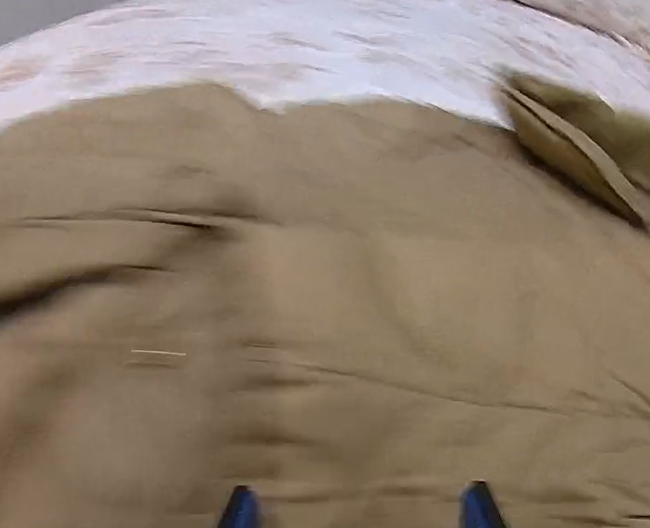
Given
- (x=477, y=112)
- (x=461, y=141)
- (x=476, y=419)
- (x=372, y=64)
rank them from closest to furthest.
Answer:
(x=476, y=419)
(x=461, y=141)
(x=477, y=112)
(x=372, y=64)

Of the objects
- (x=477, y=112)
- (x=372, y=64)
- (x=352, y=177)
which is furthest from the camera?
(x=372, y=64)

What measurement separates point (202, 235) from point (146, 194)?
28mm

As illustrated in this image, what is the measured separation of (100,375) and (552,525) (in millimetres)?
134

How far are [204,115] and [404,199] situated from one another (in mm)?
110

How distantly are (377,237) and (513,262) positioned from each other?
0.195ft

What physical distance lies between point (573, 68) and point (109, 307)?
2.345 feet

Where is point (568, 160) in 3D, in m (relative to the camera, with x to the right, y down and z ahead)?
(0.138, -0.065, 0.280)

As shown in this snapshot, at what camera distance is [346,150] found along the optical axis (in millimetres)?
272

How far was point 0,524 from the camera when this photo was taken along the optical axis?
4.05 inches

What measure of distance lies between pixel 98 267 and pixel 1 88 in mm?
297

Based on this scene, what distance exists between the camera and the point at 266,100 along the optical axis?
0.36 meters

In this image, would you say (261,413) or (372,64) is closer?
(261,413)

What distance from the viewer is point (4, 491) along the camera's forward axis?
0.11 metres

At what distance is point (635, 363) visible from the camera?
0.584 ft

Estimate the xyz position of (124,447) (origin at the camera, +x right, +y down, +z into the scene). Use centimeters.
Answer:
(-5.4, 4.6, 12.7)

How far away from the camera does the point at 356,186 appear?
24.3cm

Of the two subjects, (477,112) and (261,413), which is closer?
(261,413)

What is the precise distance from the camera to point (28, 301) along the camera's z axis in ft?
0.54

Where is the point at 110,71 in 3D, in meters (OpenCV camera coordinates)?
(-0.173, -0.163, 0.387)

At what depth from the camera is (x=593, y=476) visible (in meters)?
0.13

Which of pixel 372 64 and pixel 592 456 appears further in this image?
pixel 372 64

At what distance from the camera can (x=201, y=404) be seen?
0.460 feet
